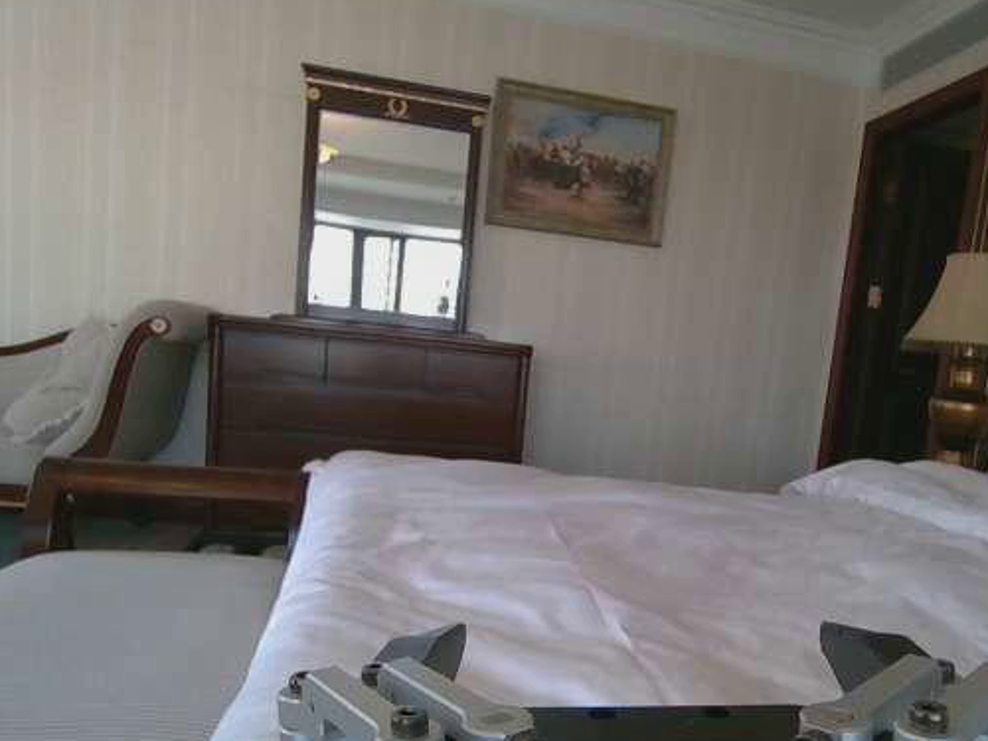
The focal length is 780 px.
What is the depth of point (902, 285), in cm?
366.2
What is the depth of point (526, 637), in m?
0.693
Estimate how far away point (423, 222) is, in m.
3.258
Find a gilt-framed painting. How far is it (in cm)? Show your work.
Position in the image: (579, 164)
Edge pixels: (493, 150), (666, 174)
Apparent size = √((666 − 493)² + (174 − 150)²) = 175 px
Physical size ≈ 77.0 cm
Distance = focal length × physical size / apparent size = 780 × 77.0 / 175 = 343.2 cm
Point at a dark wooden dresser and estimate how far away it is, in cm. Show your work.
Position in the image: (303, 390)
Edge pixels: (210, 390), (524, 401)
Apparent size = √((524 − 210)² + (401 − 390)²) = 314 px
Physical size ≈ 112.8 cm
Distance = focal length × physical size / apparent size = 780 × 112.8 / 314 = 280.2 cm
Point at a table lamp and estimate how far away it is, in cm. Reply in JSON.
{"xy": [979, 321], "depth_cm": 241.8}
